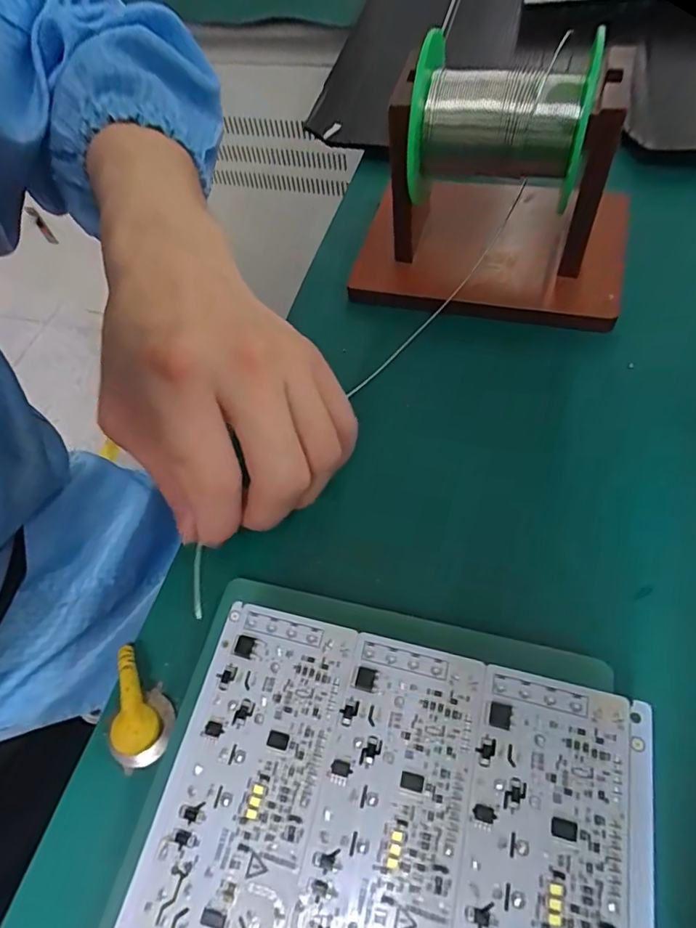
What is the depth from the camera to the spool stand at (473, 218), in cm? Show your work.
Edge pixels: (349, 274), (623, 274)
Actual size parallel to the image plane ≈ 13.7 cm
Size in pixels = 623 - 349 = 274 px
Focal length ≈ 520 px
Depth = focal length × actual size / size in pixels = 520 × 13.7 / 274 = 26.0 cm
